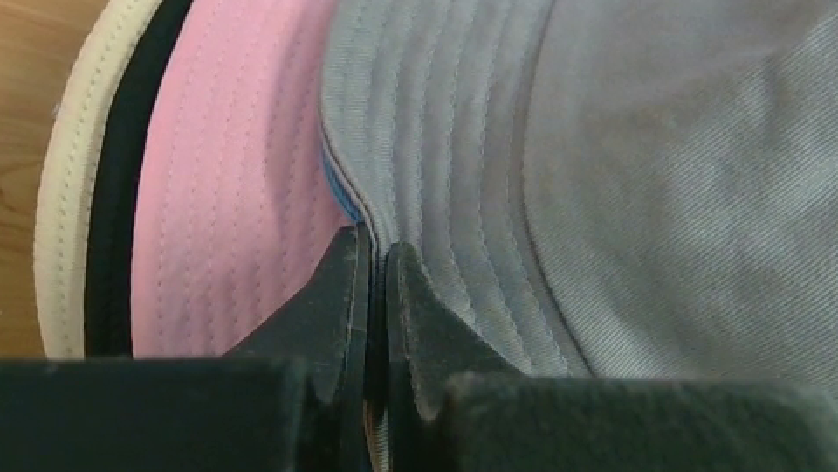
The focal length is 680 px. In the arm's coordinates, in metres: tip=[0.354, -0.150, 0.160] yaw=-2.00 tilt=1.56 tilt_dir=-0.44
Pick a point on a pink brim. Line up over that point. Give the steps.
Pink brim: pixel (238, 214)
Going straight down, the gripper lands at: (23, 402)
Offset right in the image ~ -0.018 m, after correcting for the viewing angle (in raw pixels, the point is right of the landing spot)
Offset up in the image ~ 0.011 m
Image right, in the arm's axes = (cos(yaw), sin(yaw)) = (cos(-2.00), sin(-2.00)) = (-0.416, -0.909)
Image up, in the arm's axes = (-sin(yaw), cos(yaw)) = (0.909, -0.416)
Move = offset right * image right + offset up * image up = -0.018 * (-0.416, -0.909) + 0.011 * (0.909, -0.416) = (0.017, 0.012) m
New position = tip + move = (0.354, -0.150) + (0.017, 0.012) = (0.371, -0.138) m
Distance to move = sqrt(0.017**2 + 0.012**2) = 0.021 m
Lined up before the move (within 0.02 m)? 0.021 >= 0.02, so no
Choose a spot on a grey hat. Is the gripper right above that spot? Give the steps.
Grey hat: pixel (645, 151)
Going straight down, the gripper lands at: (23, 402)
Offset right in the image ~ 0.019 m
Offset up in the image ~ 0.012 m
Image right, in the arm's axes = (cos(yaw), sin(yaw)) = (cos(-2.00), sin(-2.00)) = (-0.416, -0.909)
Image up, in the arm's axes = (-sin(yaw), cos(yaw)) = (0.909, -0.416)
Move = offset right * image right + offset up * image up = 0.019 * (-0.416, -0.909) + 0.012 * (0.909, -0.416) = (0.003, -0.022) m
New position = tip + move = (0.354, -0.150) + (0.003, -0.022) = (0.357, -0.172) m
Distance to move = sqrt(0.003**2 + (-0.022)**2) = 0.022 m
Lined up (within 0.02 m)? 0.022 >= 0.02, so no
